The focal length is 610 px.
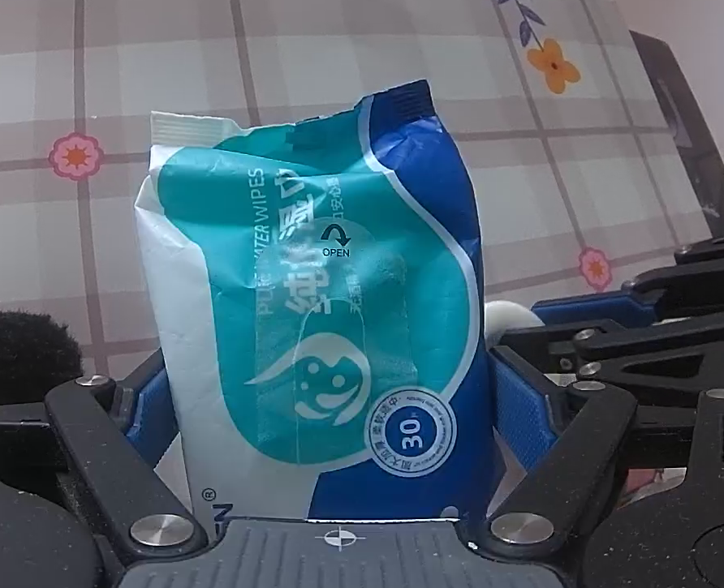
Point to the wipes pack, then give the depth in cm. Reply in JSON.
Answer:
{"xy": [316, 301], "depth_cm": 12.3}

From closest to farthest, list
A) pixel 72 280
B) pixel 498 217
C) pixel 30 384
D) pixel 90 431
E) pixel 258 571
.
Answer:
pixel 258 571 < pixel 90 431 < pixel 30 384 < pixel 72 280 < pixel 498 217

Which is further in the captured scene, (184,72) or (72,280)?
(184,72)

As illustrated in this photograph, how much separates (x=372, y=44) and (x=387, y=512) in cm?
21.7

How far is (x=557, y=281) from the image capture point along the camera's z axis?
0.257 m

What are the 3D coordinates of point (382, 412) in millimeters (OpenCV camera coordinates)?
(4, 24, 120)

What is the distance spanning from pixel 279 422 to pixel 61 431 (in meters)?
0.047

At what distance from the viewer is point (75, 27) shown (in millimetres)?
218

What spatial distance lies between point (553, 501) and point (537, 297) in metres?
0.189

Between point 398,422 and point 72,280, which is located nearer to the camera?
point 398,422

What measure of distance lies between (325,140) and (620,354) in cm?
10.0

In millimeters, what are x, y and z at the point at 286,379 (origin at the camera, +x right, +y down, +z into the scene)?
(-15, 17, 118)

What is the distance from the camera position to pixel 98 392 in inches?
3.84

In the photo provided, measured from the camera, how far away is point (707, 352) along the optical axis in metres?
0.141

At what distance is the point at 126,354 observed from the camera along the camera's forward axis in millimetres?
189

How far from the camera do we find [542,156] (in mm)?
278

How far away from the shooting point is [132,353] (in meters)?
0.190

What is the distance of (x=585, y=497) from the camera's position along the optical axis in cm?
7.0
